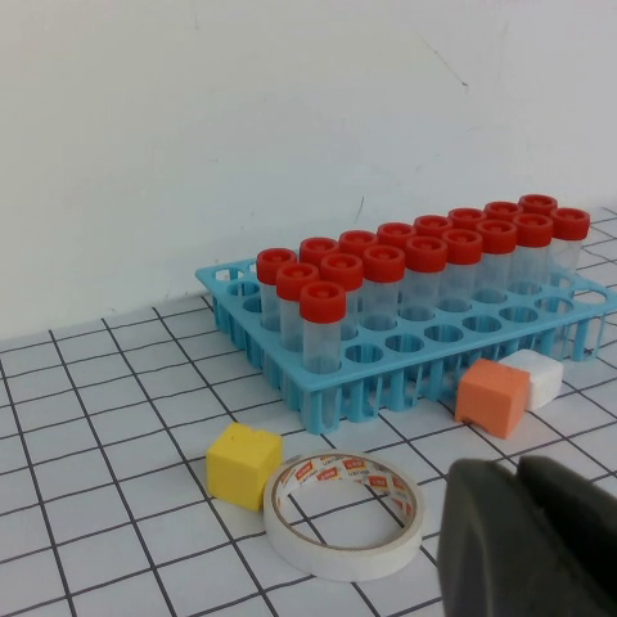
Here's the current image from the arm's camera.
1. Ignoring how they appear in the image, which is smaller: the yellow cube seen at <241, 462> or the cap seen at <321, 296>?
the cap
2. In the photo, compared with the yellow cube seen at <241, 462>, is the cap seen at <321, 296> down or up?
up
